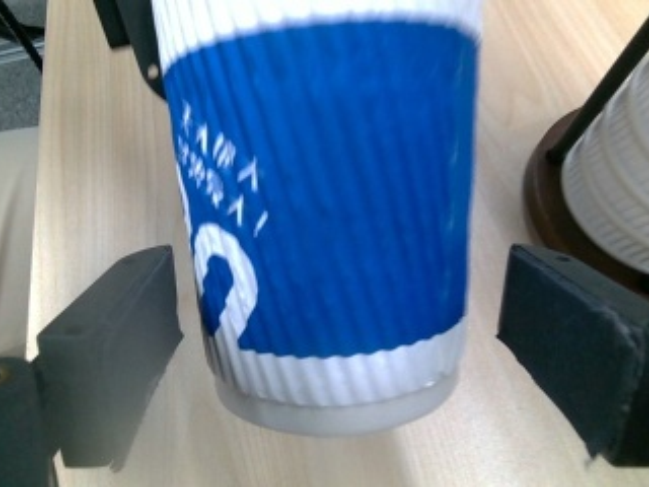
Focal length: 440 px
[request] How much distance separates the camera from the spot at pixel (157, 337)?
a. 5.6 centimeters
b. 8.2 centimeters
[reply] b
[request] Let me know whether the spot at pixel (272, 321) is farther from the camera than 6 centimeters.
a. No
b. Yes
[reply] b
[request] Give me the depth of the spot at pixel (483, 197).
a. 31.7 centimeters
b. 20.7 centimeters
c. 13.6 centimeters
d. 48.4 centimeters
[reply] b
[request] Estimate depth: the spot at pixel (71, 37).
a. 12.2 centimeters
b. 25.9 centimeters
[reply] b
[request] Which one is closer to the lens, the spot at pixel (601, 134) or the spot at pixel (364, 76), in this image?
a. the spot at pixel (364, 76)
b. the spot at pixel (601, 134)
[reply] a
[request] camera to the spot at pixel (11, 90) distance pls
a. 146.8 centimeters
b. 104.6 centimeters
c. 74.5 centimeters
d. 206.0 centimeters
[reply] b
[request] In the actual world, the spot at pixel (272, 321) is how far from the spot at pixel (364, 76)?
a. 2.4 centimeters
b. 9.2 centimeters
c. 4.7 centimeters
[reply] c
